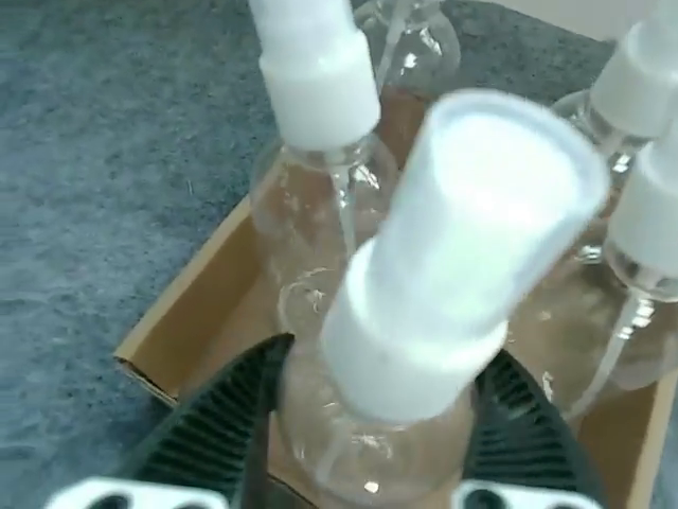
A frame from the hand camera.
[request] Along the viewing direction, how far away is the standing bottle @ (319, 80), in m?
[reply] about 0.091 m
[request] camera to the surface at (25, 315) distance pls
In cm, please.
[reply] about 19.1 cm
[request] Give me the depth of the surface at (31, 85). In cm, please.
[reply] about 25.3 cm
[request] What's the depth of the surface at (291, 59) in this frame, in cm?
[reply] about 9.0 cm
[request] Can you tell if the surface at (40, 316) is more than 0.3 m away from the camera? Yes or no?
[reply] no
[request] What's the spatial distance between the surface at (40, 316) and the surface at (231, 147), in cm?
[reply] about 11.2 cm
